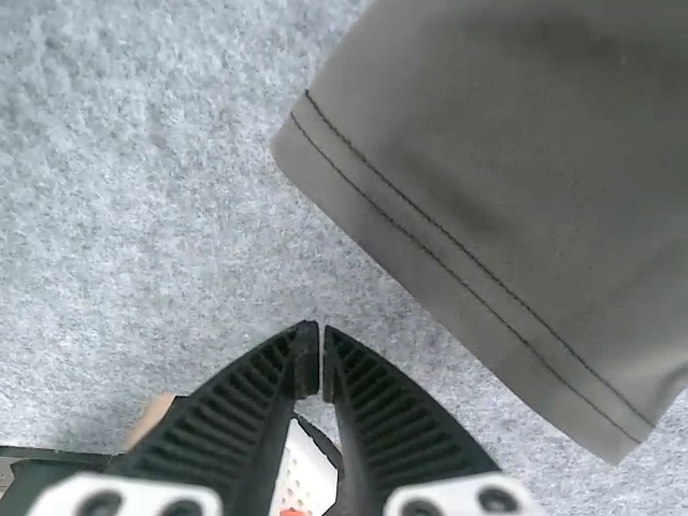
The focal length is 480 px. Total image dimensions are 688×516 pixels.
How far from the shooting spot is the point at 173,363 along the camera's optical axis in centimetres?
24.6

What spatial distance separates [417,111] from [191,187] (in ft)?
0.312

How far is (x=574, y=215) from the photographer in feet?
0.622

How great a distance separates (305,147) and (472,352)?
0.393 ft

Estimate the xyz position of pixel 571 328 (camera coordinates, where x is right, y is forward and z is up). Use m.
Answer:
(0.093, 0.210, -0.030)

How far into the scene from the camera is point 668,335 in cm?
20.8

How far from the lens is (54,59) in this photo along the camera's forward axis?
0.576ft

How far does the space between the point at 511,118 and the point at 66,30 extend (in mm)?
161

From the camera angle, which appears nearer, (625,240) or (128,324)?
(625,240)

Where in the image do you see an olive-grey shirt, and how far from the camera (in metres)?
(516, 161), 0.182 metres

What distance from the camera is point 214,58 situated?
6.83 inches

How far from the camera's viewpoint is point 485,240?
0.197 meters

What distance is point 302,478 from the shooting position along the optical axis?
26.5 cm

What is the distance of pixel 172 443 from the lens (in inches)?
3.39

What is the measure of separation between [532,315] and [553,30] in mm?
112

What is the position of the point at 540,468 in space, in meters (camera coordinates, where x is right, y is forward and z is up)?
(0.104, 0.273, -0.118)

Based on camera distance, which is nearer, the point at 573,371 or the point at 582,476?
the point at 573,371
